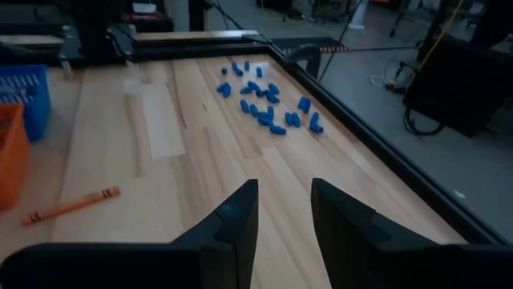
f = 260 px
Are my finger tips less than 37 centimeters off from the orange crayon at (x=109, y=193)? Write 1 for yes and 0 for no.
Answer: 1
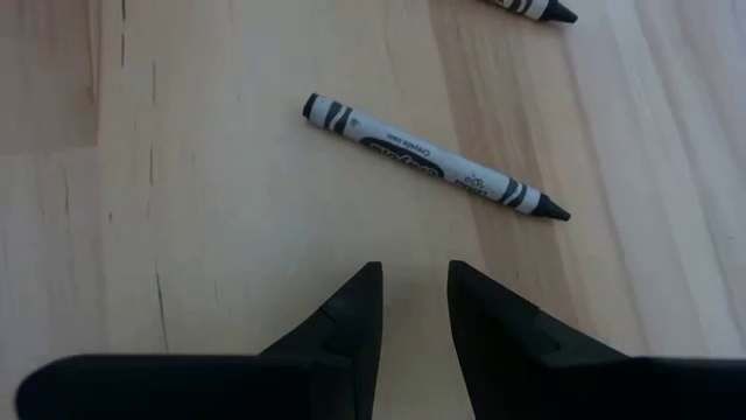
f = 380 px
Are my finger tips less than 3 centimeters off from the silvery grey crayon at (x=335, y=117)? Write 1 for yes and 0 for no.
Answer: 0
